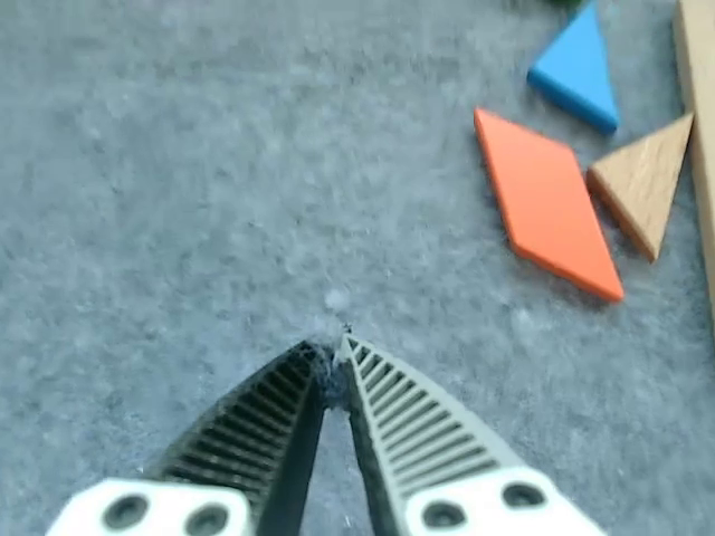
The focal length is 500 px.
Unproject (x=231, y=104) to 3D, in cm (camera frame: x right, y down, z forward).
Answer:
(-5.1, -6.7, 20.5)

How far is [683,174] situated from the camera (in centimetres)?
15.9

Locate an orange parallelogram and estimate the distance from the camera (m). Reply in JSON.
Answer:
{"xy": [549, 200], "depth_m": 0.158}

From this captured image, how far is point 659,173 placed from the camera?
5.99 inches

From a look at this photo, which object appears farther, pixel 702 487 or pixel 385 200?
pixel 385 200

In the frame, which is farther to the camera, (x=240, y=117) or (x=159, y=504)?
(x=240, y=117)

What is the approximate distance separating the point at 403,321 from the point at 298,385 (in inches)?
2.43

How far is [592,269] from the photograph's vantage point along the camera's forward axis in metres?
0.151

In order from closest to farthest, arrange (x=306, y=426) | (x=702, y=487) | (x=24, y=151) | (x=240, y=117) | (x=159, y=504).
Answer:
(x=159, y=504), (x=306, y=426), (x=702, y=487), (x=240, y=117), (x=24, y=151)

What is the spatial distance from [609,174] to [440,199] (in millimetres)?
53

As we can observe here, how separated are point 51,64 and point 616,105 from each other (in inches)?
9.43

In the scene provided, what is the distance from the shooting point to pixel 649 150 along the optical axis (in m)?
0.153

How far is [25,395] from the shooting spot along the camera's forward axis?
0.635 feet

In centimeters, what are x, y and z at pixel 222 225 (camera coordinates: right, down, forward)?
(-5.1, -1.7, 19.3)

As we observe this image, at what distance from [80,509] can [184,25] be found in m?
0.208

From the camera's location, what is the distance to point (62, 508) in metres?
0.179

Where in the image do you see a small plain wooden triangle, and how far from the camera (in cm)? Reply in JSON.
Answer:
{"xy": [645, 184], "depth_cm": 15.2}

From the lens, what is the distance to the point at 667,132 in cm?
15.6

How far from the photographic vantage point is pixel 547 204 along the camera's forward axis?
6.23 inches
